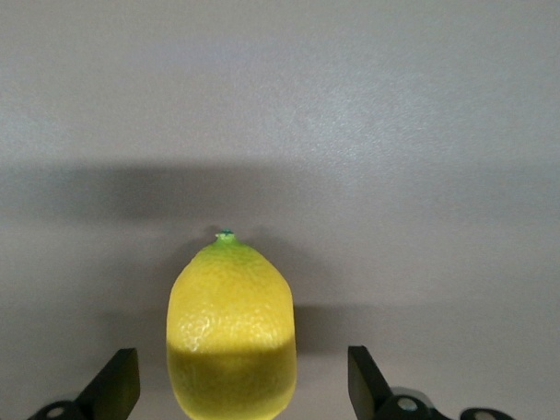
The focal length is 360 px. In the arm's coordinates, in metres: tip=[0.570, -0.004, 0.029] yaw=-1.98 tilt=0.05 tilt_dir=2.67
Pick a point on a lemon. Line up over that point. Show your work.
Lemon: pixel (231, 343)
Where the gripper would land: (244, 352)
Gap right in the image ≈ -0.003 m
Gap up in the image ≈ 0.019 m
Image right, in the arm's axes = (cos(yaw), sin(yaw)) = (cos(-1.98), sin(-1.98)) = (-0.398, -0.917)
Image up, in the arm's axes = (-sin(yaw), cos(yaw)) = (0.917, -0.398)
Move = gap right * image right + gap up * image up = -0.003 * (-0.398, -0.917) + 0.019 * (0.917, -0.398) = (0.019, -0.005) m
Goal = tip + move = (0.570, -0.004) + (0.019, -0.005) = (0.589, -0.009) m
Length of the move = sqrt(0.019^2 + (-0.005)^2) = 0.01965 m
Lined up before moving (within 0.02 m)? 0.01965 < 0.02, so yes
